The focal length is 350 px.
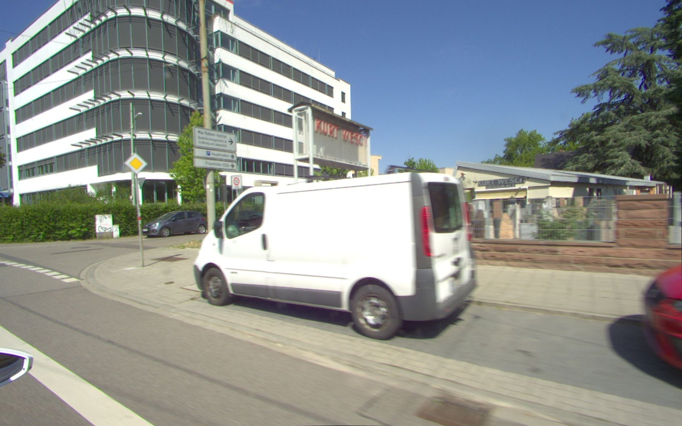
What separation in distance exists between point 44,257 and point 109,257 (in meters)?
3.04

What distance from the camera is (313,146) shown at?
12.6 m

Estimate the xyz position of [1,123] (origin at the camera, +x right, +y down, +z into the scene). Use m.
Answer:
(-41.02, -11.15, 42.16)

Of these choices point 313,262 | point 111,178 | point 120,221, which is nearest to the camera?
point 313,262

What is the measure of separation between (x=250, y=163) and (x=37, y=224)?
2729 cm

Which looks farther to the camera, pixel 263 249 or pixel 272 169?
pixel 272 169

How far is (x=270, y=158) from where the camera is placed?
141 feet

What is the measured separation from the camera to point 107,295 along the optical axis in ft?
22.6

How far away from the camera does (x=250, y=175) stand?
132 ft

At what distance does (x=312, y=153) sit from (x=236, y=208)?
7.77m

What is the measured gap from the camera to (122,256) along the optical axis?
1192 cm

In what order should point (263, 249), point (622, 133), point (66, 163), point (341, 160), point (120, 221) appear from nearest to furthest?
point (263, 249) < point (341, 160) < point (120, 221) < point (66, 163) < point (622, 133)

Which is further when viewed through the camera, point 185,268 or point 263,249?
point 185,268

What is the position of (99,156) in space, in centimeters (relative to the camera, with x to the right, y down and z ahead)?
(-2073, -522, 2986)

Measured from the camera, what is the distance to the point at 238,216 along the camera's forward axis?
5.43m

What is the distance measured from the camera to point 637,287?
3015mm

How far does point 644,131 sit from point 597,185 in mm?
29190

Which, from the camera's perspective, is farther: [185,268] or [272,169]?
[272,169]

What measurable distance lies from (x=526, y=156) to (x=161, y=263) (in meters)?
84.0

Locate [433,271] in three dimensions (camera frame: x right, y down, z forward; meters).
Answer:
(1.40, 0.76, 5.34)

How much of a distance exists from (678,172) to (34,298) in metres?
25.2

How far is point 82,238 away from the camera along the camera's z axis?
20354 millimetres

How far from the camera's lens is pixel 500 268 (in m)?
7.39
